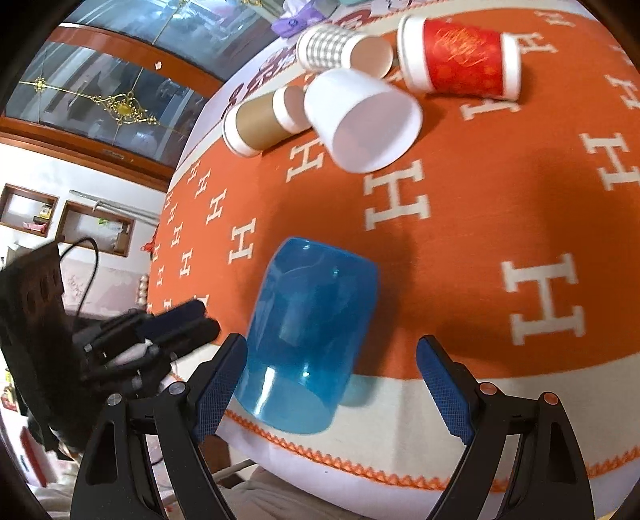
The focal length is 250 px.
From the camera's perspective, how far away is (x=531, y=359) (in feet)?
0.297

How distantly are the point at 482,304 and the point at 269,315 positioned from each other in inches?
4.42

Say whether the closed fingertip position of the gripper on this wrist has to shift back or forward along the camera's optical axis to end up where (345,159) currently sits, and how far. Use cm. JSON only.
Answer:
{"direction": "forward", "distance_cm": 2.2}

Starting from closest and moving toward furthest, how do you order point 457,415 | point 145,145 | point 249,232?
1. point 457,415
2. point 249,232
3. point 145,145

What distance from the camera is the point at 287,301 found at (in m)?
0.115

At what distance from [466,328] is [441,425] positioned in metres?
0.059

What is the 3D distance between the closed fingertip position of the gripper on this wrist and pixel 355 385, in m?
0.044

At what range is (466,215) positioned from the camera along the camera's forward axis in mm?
126

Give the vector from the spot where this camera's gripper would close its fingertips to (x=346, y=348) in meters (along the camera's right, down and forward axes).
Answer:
(0.007, 0.000, -0.011)

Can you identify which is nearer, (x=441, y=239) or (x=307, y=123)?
(x=441, y=239)

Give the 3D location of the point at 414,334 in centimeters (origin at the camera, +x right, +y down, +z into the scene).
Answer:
(4.9, 3.4, 13.5)

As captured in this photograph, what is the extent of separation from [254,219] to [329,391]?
196 mm

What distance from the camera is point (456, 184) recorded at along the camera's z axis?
5.20 inches

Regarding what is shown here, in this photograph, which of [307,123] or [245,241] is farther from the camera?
[245,241]

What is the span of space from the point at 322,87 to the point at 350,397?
0.225 meters

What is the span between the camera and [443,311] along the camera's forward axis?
127 mm

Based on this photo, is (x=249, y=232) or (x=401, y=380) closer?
(x=401, y=380)

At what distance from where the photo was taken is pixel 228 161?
334mm

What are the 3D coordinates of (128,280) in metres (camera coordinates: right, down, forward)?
(-1.358, 0.037, 1.238)

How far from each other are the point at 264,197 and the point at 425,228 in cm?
17.4

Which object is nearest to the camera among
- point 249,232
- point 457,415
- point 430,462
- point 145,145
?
point 457,415

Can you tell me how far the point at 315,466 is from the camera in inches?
6.06

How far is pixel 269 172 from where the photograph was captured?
25.3 centimetres

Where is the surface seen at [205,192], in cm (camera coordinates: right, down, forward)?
(-21.3, -14.0, 36.3)

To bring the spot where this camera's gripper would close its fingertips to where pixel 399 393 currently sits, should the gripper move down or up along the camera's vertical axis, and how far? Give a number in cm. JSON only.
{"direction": "down", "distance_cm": 3.5}

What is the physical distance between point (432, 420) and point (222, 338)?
0.743 feet

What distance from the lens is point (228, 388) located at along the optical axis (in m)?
0.089
